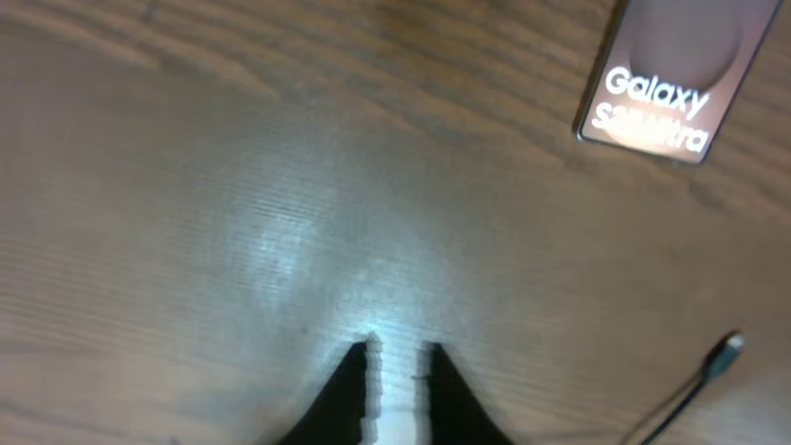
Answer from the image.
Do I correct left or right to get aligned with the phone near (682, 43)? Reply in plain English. The side of the gripper that the phone near (682, 43) is on is the right.
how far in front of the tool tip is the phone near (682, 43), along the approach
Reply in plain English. For the fingertips to be even with the phone near (682, 43), the arm must advance 15.0 centimetres.
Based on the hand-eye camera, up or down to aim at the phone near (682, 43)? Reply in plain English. In the camera picture, the jaws need to travel toward the phone near (682, 43) by going up.
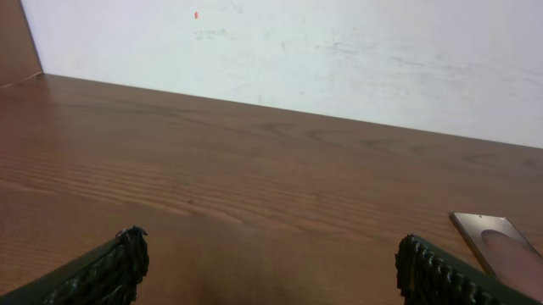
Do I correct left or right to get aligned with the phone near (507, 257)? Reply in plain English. The side of the gripper that the phone near (507, 257) is on is the right.
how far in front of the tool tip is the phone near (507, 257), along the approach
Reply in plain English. For the fingertips to be even with the phone near (507, 257), the arm must advance 16.4 centimetres.
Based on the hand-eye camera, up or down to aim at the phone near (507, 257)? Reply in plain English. In the camera picture, the jaws need to travel toward the phone near (507, 257) by going down.
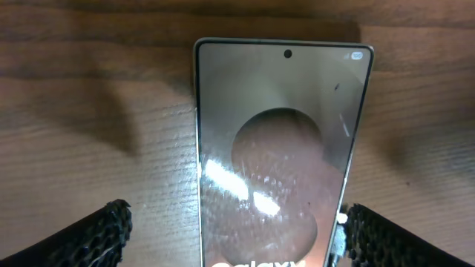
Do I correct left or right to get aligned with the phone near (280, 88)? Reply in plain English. The side of the gripper that the phone near (280, 88) is on is the right.
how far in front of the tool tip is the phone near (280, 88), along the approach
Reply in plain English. For the fingertips to be even with the phone near (280, 88), the arm must advance 3.3 centimetres.
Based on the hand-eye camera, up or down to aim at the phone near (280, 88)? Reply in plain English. In the camera picture, the jaws need to travel toward the phone near (280, 88) by going up.
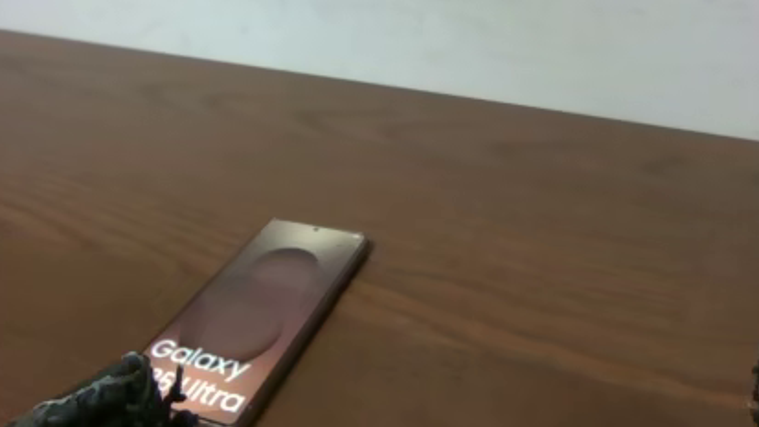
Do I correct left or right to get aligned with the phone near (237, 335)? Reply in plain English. The side of the gripper that the phone near (237, 335) is on is the left.
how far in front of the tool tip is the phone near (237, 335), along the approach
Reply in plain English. For the fingertips to be even with the phone near (237, 335), the arm must advance 19.3 centimetres.
